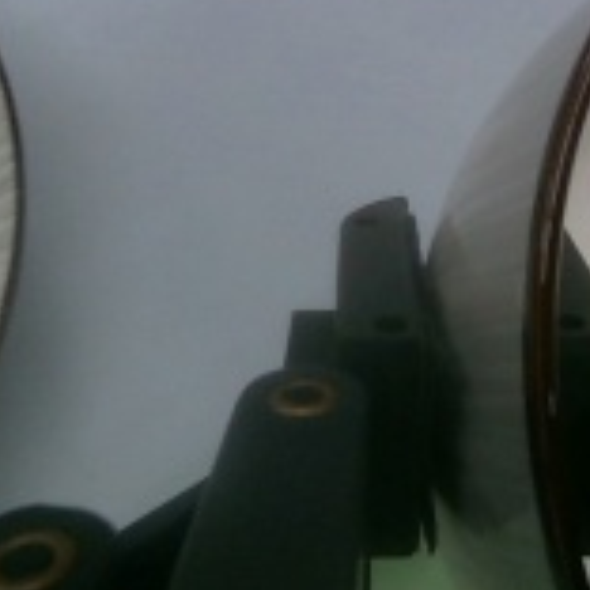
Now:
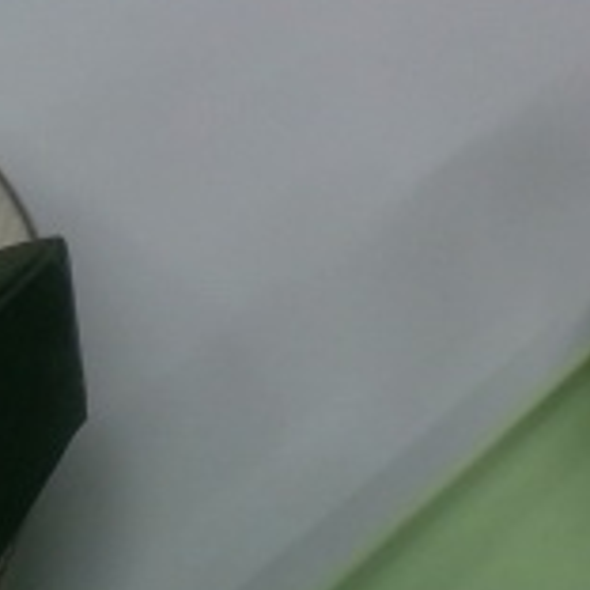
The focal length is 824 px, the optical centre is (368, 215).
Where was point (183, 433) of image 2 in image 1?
[144, 297]
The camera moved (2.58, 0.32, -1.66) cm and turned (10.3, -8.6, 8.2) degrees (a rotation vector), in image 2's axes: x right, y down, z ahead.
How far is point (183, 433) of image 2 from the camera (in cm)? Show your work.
Same point in image 1: (144, 297)
Lens distortion: small
Corrected for the turn = (144, 297) rotated by (-10.3, 8.6, -8.2) degrees = (291, 469)
Disparity in x = 291 - 183 = 108 px
Pixels from centre = 291 - 368 = -77 px
Depth = (focal length · move right - pixels from centre · move ahead) / disparity = (824 · 2.58 - (-77) · (-1.66)) / 108 = (2125.92 - 127.82) / 108 = 1998.1 / 108 = 18.5 cm
